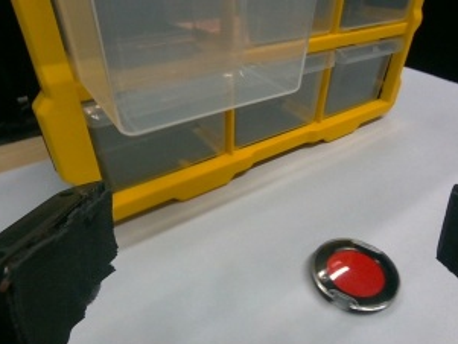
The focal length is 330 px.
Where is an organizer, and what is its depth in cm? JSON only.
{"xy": [320, 49], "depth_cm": 31.3}
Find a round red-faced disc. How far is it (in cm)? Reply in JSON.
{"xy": [355, 273], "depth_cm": 23.4}
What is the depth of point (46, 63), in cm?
18.4
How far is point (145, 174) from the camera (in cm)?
27.4
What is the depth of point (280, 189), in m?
0.318
